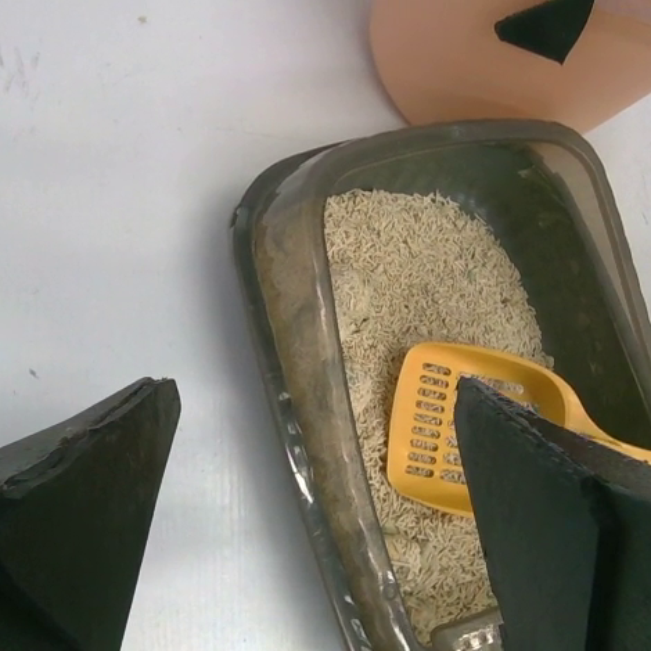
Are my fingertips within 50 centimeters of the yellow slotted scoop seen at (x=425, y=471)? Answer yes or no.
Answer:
Yes.
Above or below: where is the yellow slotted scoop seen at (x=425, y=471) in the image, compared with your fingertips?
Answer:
Below.
